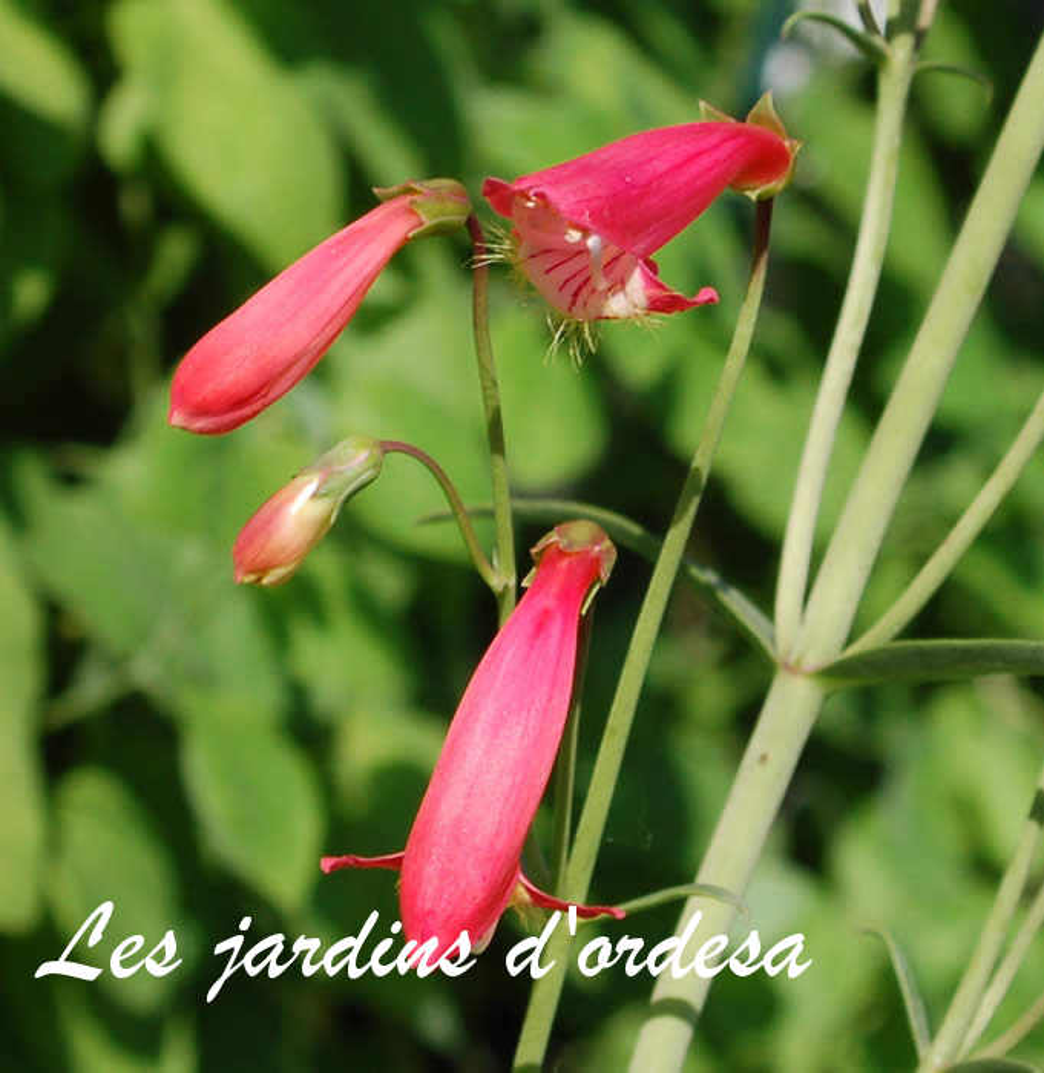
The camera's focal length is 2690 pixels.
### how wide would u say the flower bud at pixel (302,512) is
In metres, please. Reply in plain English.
I'd estimate 0.004 meters.

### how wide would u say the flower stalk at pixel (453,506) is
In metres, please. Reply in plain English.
I'd estimate 0.001 meters.

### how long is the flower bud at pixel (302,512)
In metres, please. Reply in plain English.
Maybe 0.012 meters.

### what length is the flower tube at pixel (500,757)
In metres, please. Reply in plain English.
It comes to about 0.027 meters.

